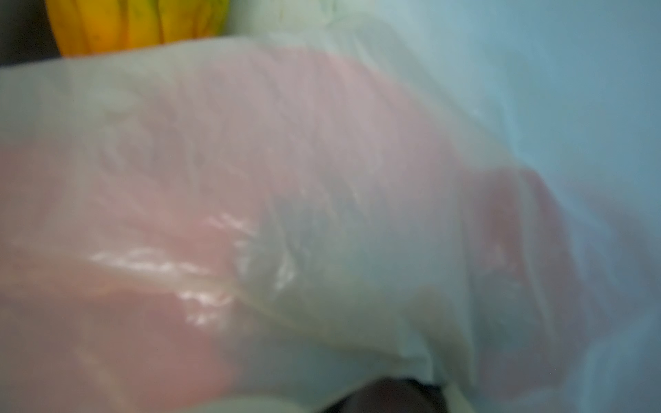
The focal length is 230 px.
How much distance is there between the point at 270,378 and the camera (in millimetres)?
71

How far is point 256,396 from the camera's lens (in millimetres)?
61

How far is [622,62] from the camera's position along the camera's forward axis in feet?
0.321

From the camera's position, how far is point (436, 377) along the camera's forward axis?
6.6cm

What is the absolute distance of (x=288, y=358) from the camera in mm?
70

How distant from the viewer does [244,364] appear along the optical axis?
7.0 centimetres

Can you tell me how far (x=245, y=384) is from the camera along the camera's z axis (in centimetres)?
6.1

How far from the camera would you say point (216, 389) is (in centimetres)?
6.8

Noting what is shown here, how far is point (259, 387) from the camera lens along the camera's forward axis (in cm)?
6.3
